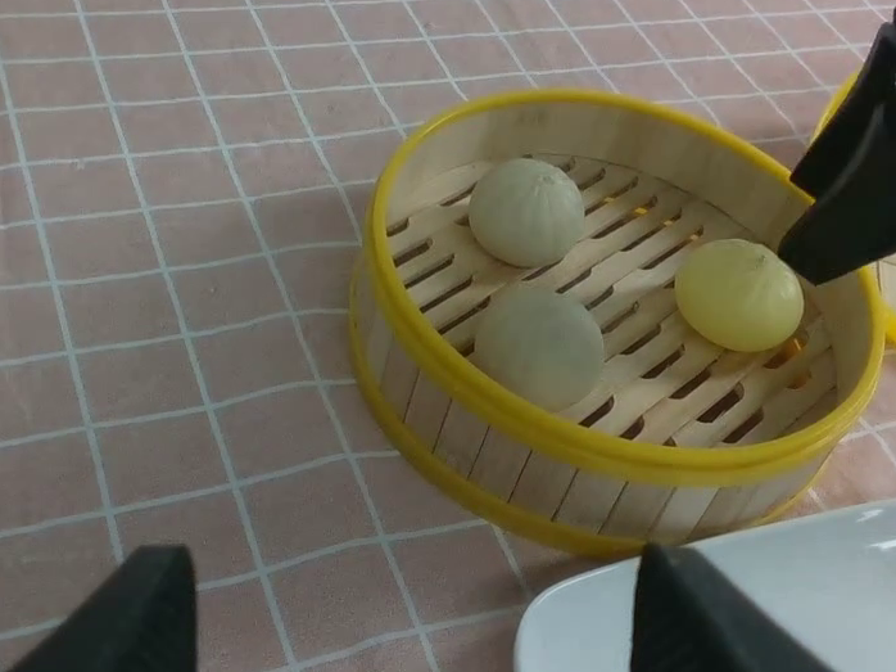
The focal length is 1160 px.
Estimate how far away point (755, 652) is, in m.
0.092
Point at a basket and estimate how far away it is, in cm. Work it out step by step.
Pixel: (675, 459)
Opposite edges: (357, 262), (870, 394)
Size in the image = √((870 - 357)² + (394 - 262)²) = 530 px
Physical size ≈ 20.3 cm
Distance from the camera = focal length × physical size / size in the image = 1160 × 20.3 / 530 = 44.4 cm
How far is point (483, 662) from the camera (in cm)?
41.6
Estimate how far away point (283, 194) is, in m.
0.569
